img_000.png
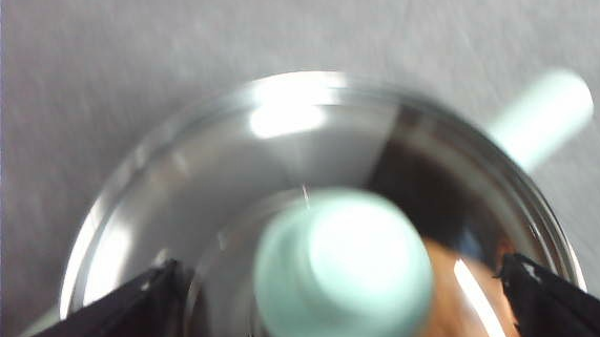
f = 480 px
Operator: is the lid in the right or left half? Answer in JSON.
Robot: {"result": "left"}
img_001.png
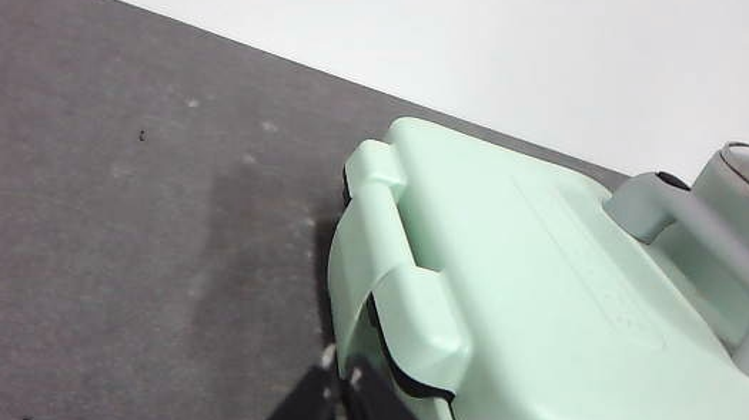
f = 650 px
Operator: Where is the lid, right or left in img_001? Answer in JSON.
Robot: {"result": "right"}
